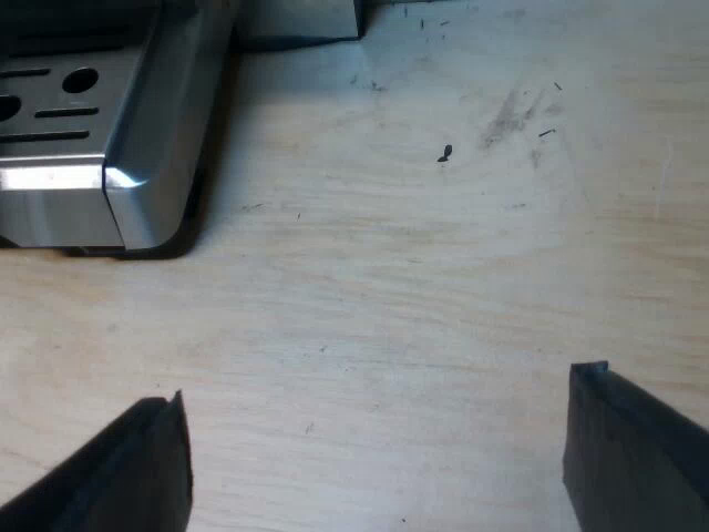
Q: Estimate how far pixel (x=215, y=268) lies from pixel (x=305, y=395) in the physical scene.
A: 0.087 meters
Q: From this vantage point, how far off is pixel (x=634, y=279)?
A: 0.311 meters
Q: depth of pixel (x=557, y=316)
A: 0.306 meters
Q: Roughly how far is pixel (x=557, y=316) from pixel (x=634, y=279) in the actual scene?
A: 0.040 meters
Q: Which is more close to camera, pixel (x=166, y=513) or pixel (x=305, y=395)?
A: pixel (x=166, y=513)
Q: Work out whether pixel (x=254, y=44) or pixel (x=583, y=275) is the more distant one.
A: pixel (x=254, y=44)
Q: Guess how far pixel (x=215, y=268) is from the lens.
A: 0.345 meters
